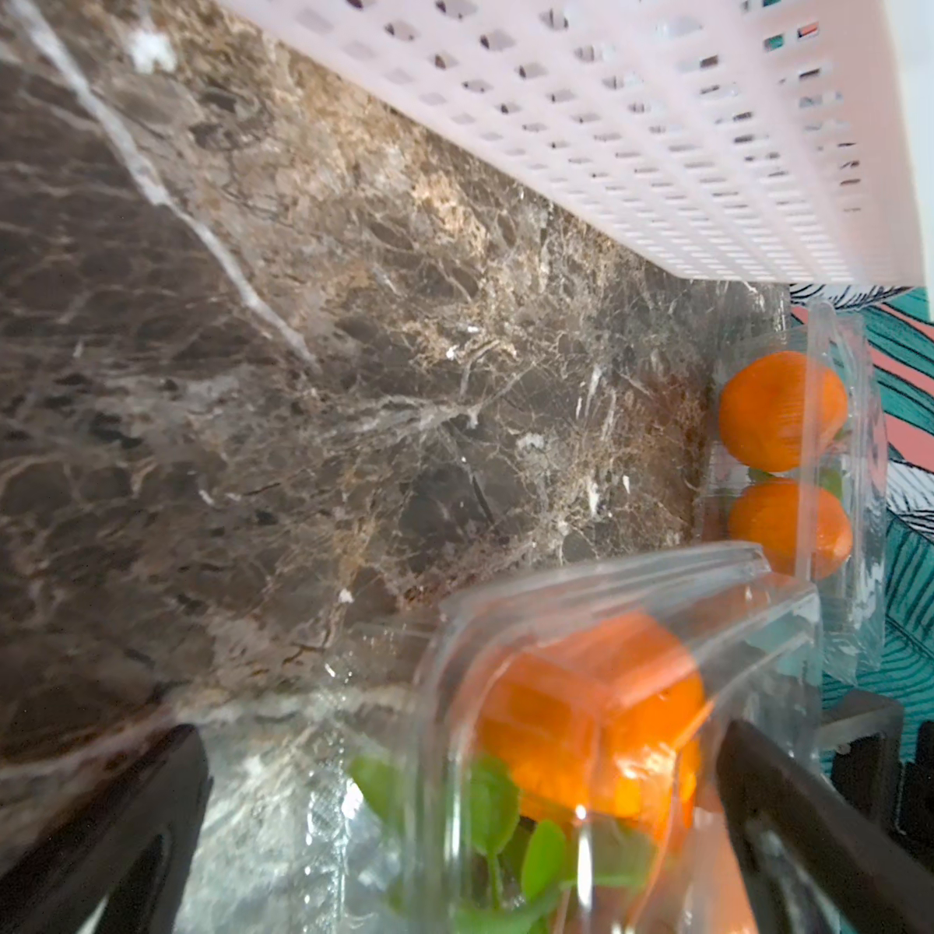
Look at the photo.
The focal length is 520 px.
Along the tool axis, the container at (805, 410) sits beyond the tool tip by 189 millimeters.
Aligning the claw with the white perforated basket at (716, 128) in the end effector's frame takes 55 millimeters right and 96 millimeters up.
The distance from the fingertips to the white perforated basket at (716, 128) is 129 millimeters.
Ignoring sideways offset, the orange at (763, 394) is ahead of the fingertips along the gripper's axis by 208 millimeters.
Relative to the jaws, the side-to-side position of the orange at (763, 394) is 169 millimeters right.
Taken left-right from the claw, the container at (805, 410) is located 181 millimeters right.
